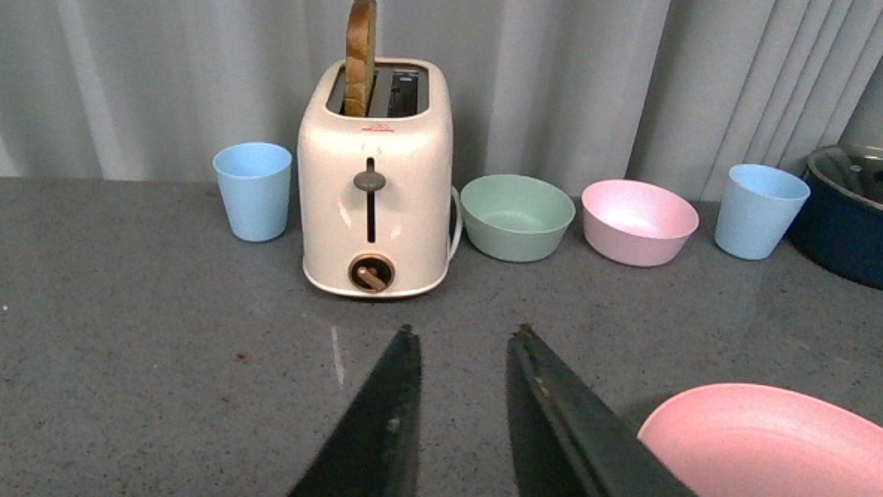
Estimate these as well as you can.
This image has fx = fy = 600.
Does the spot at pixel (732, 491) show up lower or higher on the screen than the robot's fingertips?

lower

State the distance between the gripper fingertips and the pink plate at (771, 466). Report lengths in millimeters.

413

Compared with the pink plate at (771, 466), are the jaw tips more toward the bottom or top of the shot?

top

